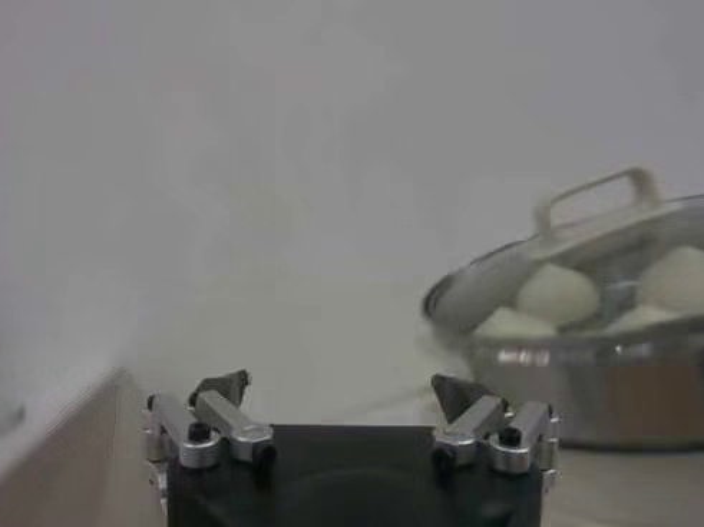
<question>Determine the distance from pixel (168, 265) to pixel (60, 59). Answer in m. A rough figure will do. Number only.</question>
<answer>0.33</answer>
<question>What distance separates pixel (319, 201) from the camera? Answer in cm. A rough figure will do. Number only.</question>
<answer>69</answer>
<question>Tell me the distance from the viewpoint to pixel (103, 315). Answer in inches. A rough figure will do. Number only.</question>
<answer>28</answer>
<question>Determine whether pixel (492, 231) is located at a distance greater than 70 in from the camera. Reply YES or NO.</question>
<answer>NO</answer>
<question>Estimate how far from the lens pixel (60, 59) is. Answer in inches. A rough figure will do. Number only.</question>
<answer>26</answer>
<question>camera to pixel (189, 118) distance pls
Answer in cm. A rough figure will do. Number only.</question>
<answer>67</answer>
